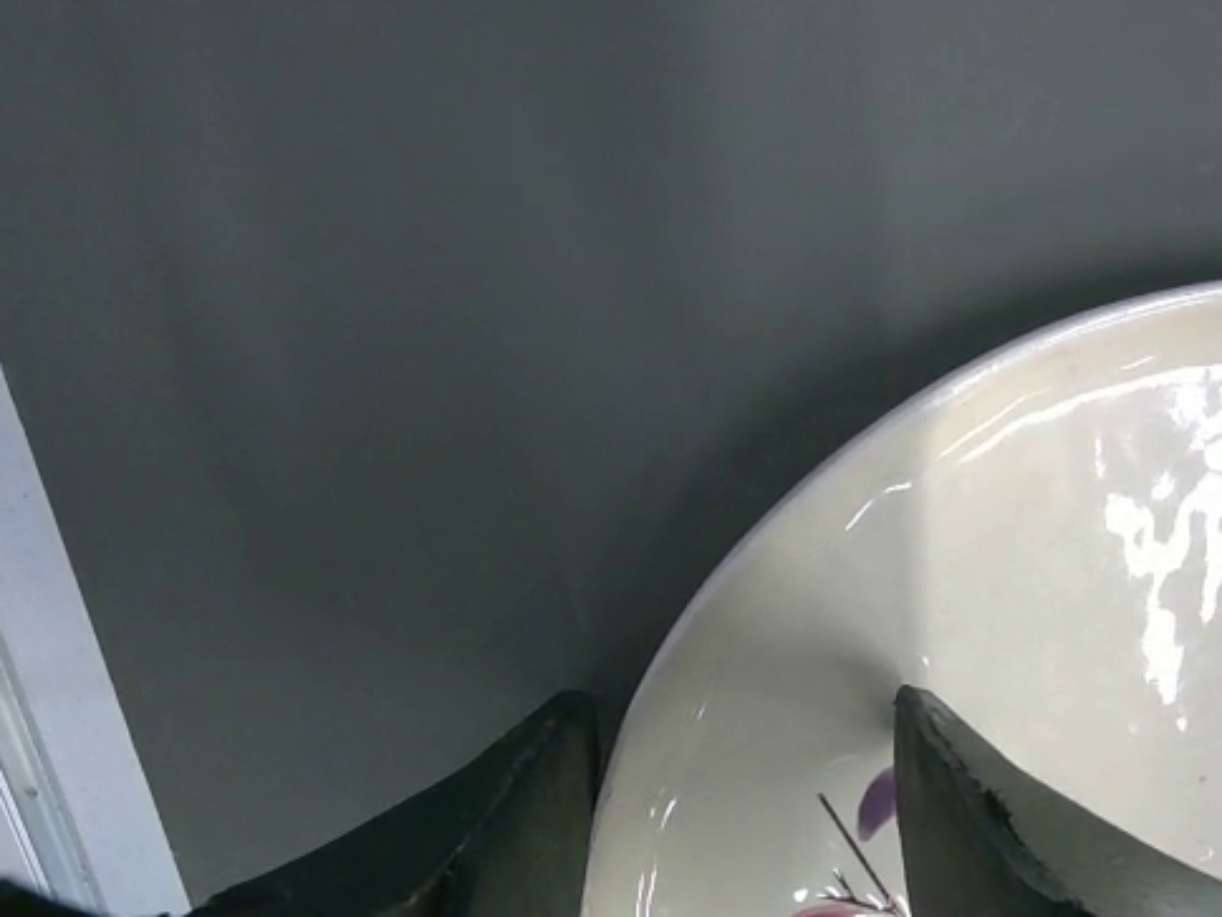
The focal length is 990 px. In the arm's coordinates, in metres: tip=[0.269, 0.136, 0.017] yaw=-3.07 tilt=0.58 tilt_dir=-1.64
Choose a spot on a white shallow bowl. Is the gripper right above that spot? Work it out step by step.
White shallow bowl: at (1198, 544)
Where the gripper would land: (743, 717)
Offset right in the picture: about 0.069 m
Offset up in the picture: about 0.024 m
Picture right, in the arm's axes = (cos(yaw), sin(yaw)) = (cos(-3.07), sin(-3.07)) = (-0.997, -0.072)
Picture up, in the arm's axes = (-sin(yaw), cos(yaw)) = (0.072, -0.997)
Move = offset right * picture right + offset up * picture up = 0.069 * (-0.997, -0.072) + 0.024 * (0.072, -0.997) = (-0.067, -0.029) m
New position = tip + move = (0.269, 0.136) + (-0.067, -0.029) = (0.202, 0.107) m
Distance to move = sqrt((-0.067)^2 + (-0.029)^2) = 0.073 m
Lined up (within 0.02 m)? 0.073 >= 0.02, so no
